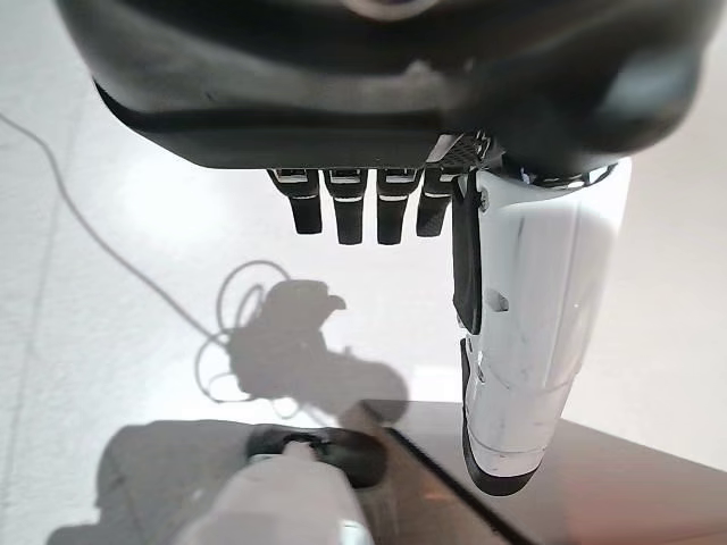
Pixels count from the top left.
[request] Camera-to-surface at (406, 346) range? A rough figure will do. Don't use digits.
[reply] fifty-four centimetres
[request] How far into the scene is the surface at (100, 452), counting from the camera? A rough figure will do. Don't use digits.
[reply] forty-two centimetres
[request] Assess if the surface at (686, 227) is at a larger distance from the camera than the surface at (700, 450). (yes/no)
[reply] yes
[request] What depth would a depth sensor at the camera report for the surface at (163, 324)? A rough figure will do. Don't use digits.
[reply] forty-six centimetres
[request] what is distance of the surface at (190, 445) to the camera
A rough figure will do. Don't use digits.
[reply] forty-four centimetres
